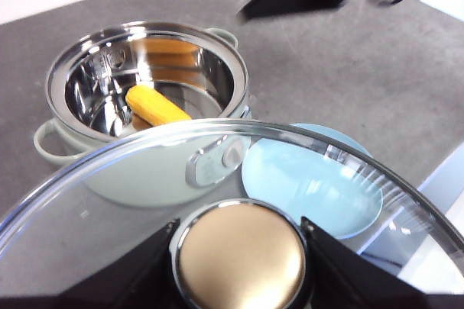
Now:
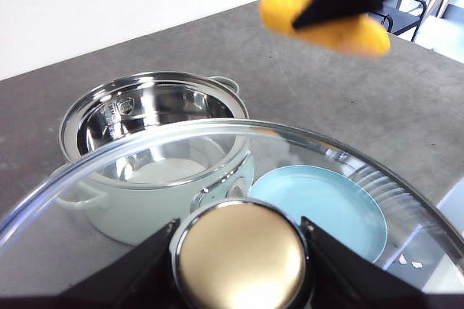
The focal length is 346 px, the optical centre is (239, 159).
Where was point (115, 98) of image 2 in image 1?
[105, 49]
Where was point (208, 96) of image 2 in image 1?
[204, 50]
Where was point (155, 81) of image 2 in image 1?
[148, 31]
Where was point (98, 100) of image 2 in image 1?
[87, 51]
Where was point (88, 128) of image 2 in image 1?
[76, 82]
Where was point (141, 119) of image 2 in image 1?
[133, 74]
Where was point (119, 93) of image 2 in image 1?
[109, 44]
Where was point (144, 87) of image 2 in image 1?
[136, 38]
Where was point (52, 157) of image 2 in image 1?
[40, 113]
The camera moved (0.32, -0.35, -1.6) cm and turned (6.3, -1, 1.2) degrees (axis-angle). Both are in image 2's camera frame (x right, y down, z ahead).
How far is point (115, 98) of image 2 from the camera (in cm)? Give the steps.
Match in image 1: (105, 49)
Lens distortion: small
Corrected for the turn = (105, 49) rotated by (-6.3, 1, -1.2) degrees = (114, 93)
Shift in y = 93 - 98 = -5 px, too small to triangulate
Depth by eye ≈ 51.0 cm
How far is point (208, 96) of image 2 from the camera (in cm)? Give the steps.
Match in image 1: (204, 50)
Lens distortion: small
Corrected for the turn = (204, 50) rotated by (-6.3, 1, -1.2) degrees = (209, 91)
Shift in y = 91 - 96 = -5 px, too small to triangulate
Depth by eye ≈ 53.1 cm
